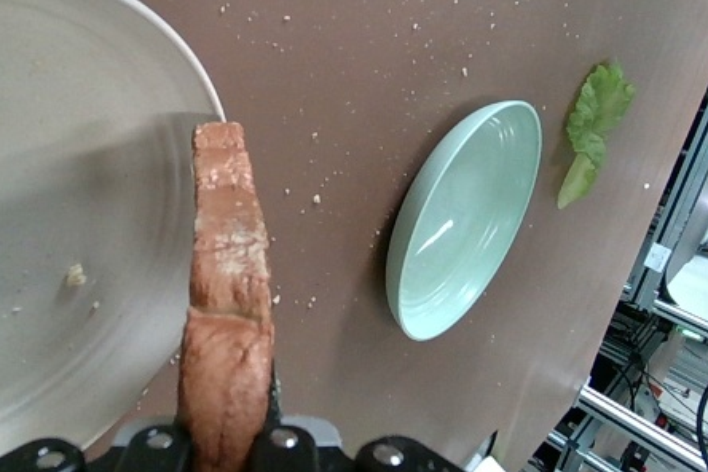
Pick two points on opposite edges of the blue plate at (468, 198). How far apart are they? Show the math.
Actual size ≈ 19.4 cm
Opposite edges: (403, 330), (518, 100)
Apparent size = √((518 - 403)² + (330 - 100)²) = 257 px
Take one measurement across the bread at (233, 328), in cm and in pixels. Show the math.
Actual size ≈ 1.9 cm
Opposite edges: (185, 326), (273, 331)
Apparent size = √((273 - 185)² + (331 - 326)²) = 88 px
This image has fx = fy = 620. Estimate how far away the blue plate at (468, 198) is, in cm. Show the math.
Depth = focal length × actual size / apparent size = 620 × 19.4 / 257 = 46.8 cm
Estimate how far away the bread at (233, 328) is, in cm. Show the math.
Depth = focal length × actual size / apparent size = 620 × 1.9 / 88 = 13.4 cm
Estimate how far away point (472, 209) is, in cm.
51.5
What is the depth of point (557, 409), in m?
1.26
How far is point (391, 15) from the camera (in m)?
0.34
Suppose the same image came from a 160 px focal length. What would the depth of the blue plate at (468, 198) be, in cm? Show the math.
Depth = focal length × actual size / apparent size = 160 × 19.4 / 257 = 12.1 cm
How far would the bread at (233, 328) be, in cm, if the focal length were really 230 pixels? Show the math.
Depth = focal length × actual size / apparent size = 230 × 1.9 / 88 = 5.0 cm
